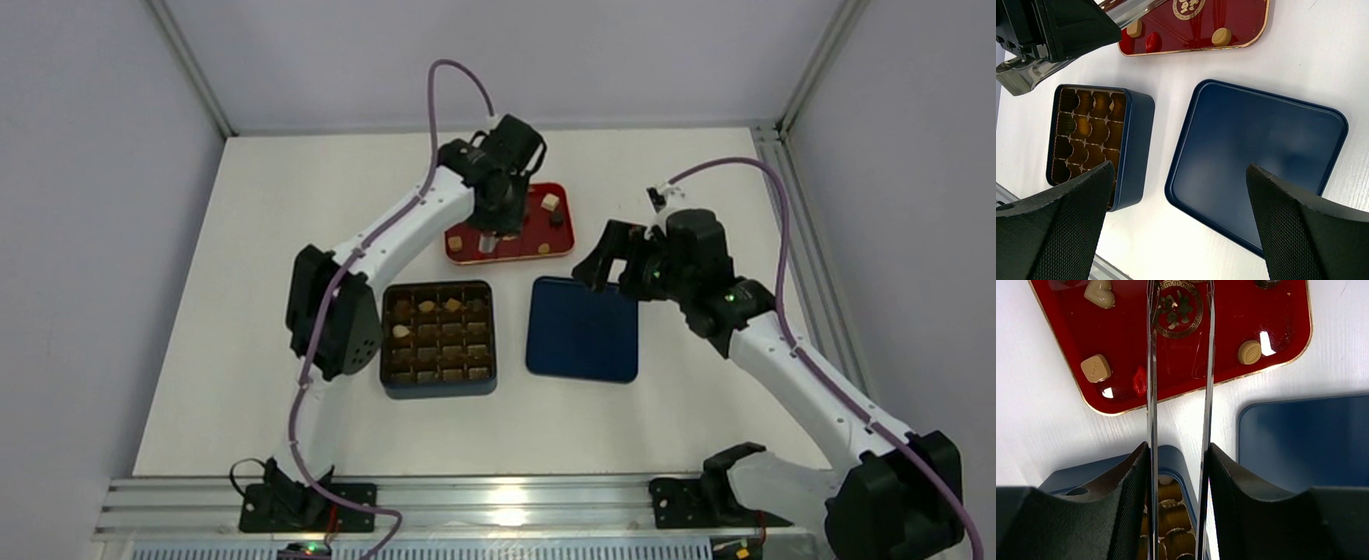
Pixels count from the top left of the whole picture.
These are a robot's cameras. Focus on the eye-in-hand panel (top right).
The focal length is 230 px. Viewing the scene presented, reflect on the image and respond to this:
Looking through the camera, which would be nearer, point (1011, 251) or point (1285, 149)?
point (1011, 251)

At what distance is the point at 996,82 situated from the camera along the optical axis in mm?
652

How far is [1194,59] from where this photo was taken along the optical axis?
0.328m

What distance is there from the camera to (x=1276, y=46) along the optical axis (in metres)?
0.271

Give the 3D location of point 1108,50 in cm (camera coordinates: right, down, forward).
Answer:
(-13.8, -16.6, 41.9)

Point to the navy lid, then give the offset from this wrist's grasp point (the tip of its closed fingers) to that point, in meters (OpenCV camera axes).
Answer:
(1258,151), offset (0.095, -0.003, 0.130)

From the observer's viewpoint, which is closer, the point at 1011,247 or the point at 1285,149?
the point at 1011,247

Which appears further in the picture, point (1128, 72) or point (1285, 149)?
point (1128, 72)

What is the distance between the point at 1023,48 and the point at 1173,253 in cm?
31.2

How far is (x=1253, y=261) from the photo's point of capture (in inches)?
11.02

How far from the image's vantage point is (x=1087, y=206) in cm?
10.6

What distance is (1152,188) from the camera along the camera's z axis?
14.29 inches

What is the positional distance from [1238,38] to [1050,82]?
0.435m

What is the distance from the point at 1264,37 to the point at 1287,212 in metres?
0.252

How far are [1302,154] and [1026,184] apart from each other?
615mm

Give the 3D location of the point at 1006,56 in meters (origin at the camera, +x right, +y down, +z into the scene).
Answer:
(-0.490, -0.229, 0.626)

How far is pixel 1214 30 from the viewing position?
310 millimetres

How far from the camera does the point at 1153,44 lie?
35.1 centimetres
